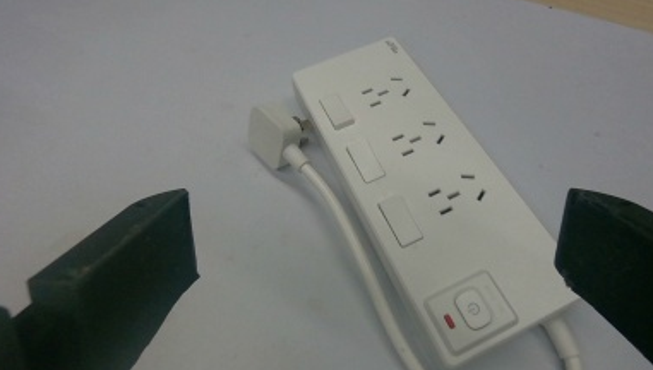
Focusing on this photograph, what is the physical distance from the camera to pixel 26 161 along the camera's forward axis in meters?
0.286

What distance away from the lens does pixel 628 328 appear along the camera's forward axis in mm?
73

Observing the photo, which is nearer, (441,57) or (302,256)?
(302,256)

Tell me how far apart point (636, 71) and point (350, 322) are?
286mm

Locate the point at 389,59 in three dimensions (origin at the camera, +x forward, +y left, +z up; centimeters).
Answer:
(26.8, -4.6, 9.2)

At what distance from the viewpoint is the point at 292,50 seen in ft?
1.042

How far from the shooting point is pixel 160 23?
0.352m

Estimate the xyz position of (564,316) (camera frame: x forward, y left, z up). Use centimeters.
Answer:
(20.0, -13.1, -7.2)

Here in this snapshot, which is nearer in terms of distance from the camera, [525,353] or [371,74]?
[525,353]

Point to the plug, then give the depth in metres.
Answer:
(271, 134), 0.241 metres

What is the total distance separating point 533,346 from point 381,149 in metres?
0.138

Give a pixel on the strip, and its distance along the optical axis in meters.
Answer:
(431, 204), 0.213 meters

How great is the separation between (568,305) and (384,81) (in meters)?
0.173

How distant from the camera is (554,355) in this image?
0.193 meters

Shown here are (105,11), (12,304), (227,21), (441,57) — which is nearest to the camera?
(12,304)

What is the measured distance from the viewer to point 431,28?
0.315 m

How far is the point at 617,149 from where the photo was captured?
0.803 ft

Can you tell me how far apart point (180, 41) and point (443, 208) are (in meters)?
0.274

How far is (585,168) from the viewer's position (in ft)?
0.789
